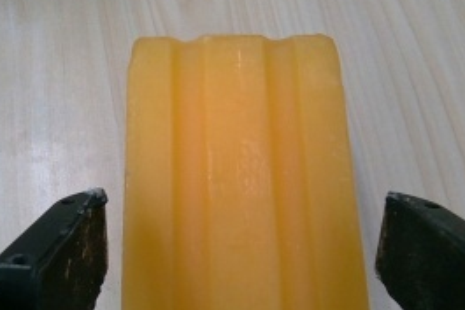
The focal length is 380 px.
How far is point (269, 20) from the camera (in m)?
0.224
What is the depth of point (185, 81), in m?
0.125
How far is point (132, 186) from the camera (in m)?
0.116
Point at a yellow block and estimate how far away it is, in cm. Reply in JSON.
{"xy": [246, 204], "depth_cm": 11.3}
